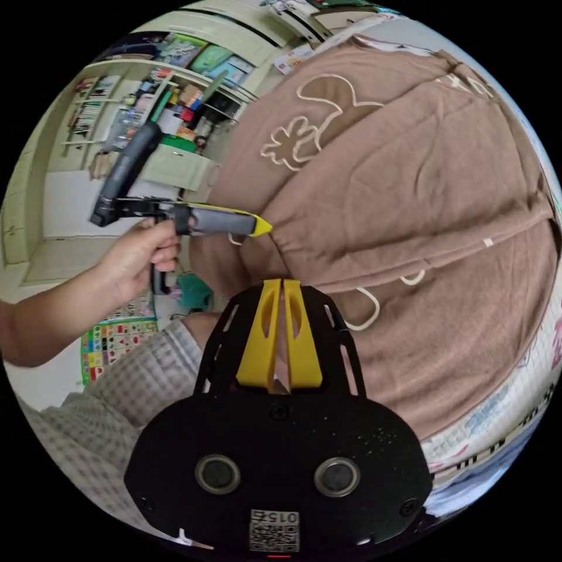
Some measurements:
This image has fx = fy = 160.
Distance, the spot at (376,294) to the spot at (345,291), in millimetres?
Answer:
Straight line: 30 millimetres.
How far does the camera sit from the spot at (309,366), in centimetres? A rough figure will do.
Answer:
Around 6 centimetres.
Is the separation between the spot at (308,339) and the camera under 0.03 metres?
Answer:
No
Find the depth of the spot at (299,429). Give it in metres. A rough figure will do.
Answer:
Maybe 0.04 metres.
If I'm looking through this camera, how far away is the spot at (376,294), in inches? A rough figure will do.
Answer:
The depth is 5 inches.
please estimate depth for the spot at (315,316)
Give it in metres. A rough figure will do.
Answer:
It's 0.09 metres away.
